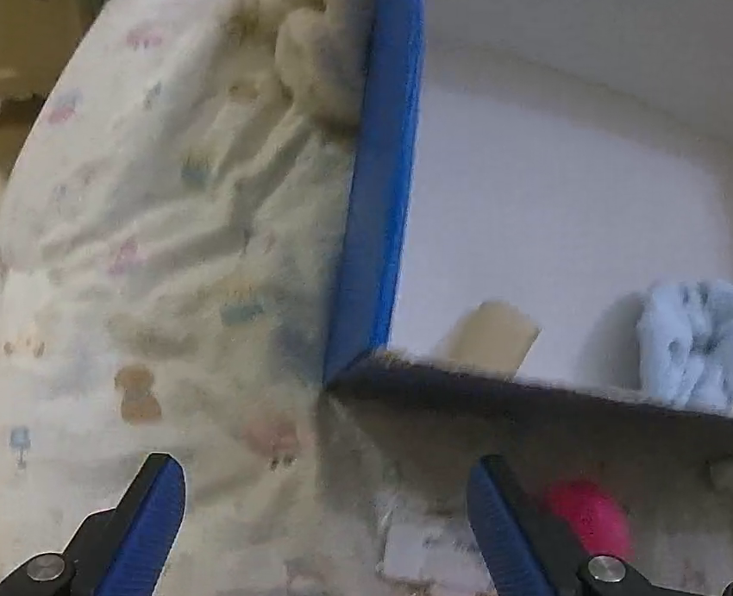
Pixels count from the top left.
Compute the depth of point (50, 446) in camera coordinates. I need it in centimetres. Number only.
18.7
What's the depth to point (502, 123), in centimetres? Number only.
29.4
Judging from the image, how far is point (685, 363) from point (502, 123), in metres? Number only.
0.168
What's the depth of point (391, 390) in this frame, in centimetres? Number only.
20.1
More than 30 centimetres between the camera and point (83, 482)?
nope
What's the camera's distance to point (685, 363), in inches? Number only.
9.5
